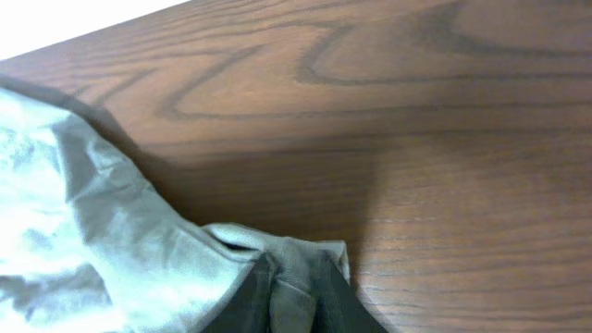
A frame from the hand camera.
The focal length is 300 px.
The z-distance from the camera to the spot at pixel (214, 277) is 21 cm.
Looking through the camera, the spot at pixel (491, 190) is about 18 cm away.
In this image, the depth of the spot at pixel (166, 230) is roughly 23 cm.
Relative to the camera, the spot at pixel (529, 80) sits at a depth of 18 cm.
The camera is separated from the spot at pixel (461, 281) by 18 cm.
